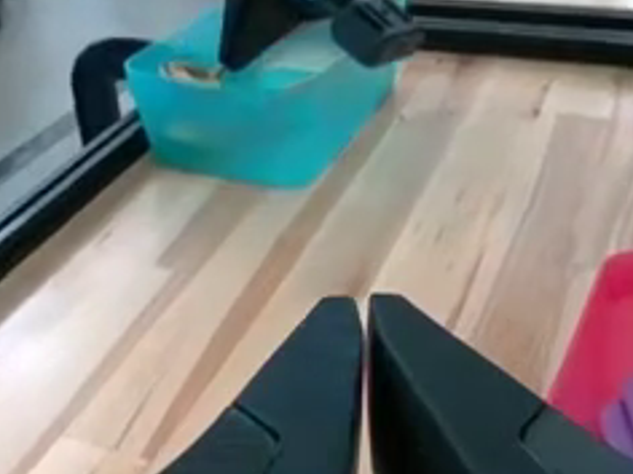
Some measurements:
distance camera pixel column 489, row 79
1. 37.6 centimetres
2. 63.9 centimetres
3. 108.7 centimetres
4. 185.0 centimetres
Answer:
2
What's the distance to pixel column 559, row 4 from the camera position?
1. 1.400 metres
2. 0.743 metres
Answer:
2
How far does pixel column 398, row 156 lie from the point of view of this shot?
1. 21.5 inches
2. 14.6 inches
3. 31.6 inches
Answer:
1
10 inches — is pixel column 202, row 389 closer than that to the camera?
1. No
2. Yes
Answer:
1
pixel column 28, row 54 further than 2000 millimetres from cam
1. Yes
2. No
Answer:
1
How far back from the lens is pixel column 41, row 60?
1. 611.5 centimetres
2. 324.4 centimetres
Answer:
2
